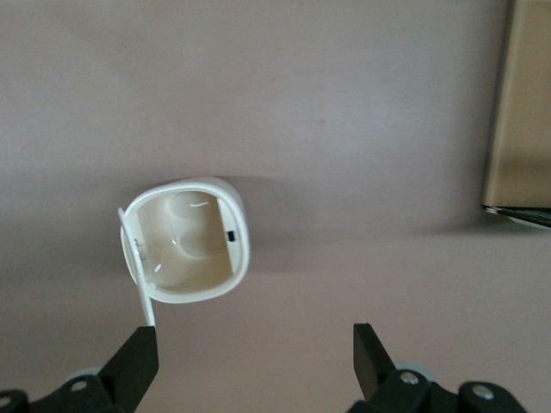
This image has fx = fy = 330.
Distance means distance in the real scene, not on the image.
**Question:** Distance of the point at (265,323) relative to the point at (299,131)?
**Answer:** 30.3 cm

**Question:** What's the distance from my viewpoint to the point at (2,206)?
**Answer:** 46.9 cm

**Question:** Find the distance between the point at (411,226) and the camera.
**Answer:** 51.5 cm

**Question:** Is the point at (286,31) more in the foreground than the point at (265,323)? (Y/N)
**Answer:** Y

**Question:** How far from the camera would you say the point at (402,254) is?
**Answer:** 52.2 cm

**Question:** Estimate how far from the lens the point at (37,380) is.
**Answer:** 52.1 cm

